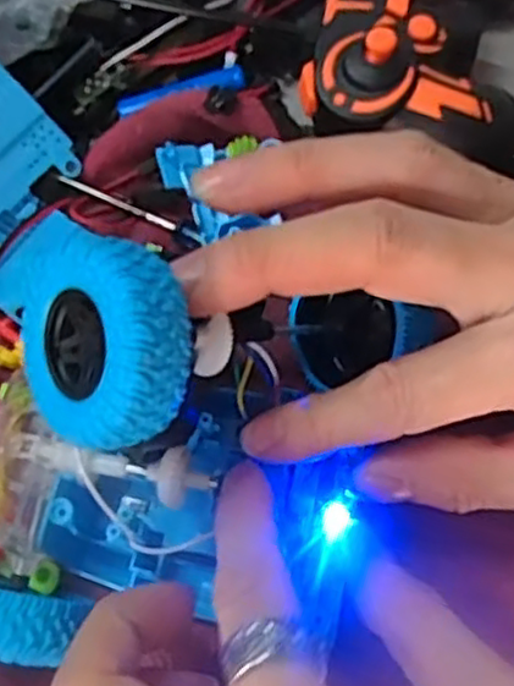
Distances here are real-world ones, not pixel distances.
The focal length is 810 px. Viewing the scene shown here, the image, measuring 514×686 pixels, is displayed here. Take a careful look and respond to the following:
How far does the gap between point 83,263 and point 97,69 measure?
0.166 m

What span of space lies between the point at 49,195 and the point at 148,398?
0.165 meters

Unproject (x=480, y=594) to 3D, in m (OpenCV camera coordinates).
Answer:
(0.065, 0.074, 0.238)

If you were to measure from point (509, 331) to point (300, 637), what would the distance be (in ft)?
0.283

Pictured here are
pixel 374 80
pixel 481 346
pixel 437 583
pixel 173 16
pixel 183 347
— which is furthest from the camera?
pixel 173 16

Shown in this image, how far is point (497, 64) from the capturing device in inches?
12.42

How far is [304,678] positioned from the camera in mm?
165

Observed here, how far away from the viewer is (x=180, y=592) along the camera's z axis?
211 millimetres

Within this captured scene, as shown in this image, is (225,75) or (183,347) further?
(225,75)

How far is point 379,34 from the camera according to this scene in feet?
0.888

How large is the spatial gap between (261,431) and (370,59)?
0.134m

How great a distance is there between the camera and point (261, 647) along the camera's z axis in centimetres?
16.8

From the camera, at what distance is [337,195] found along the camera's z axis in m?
0.197

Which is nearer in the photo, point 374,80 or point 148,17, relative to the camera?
point 374,80

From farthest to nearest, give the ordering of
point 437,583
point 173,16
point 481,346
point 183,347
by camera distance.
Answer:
point 173,16 → point 437,583 → point 481,346 → point 183,347

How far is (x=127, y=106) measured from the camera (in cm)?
31.2

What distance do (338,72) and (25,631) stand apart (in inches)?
8.01

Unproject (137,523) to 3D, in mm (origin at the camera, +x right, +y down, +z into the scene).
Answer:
(-37, 56, 245)

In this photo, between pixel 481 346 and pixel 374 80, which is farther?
pixel 374 80

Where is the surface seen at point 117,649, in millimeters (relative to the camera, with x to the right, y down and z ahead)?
(-34, 75, 193)

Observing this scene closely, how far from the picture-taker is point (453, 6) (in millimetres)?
291

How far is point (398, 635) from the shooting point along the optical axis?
0.198 metres

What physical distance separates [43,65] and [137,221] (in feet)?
0.258
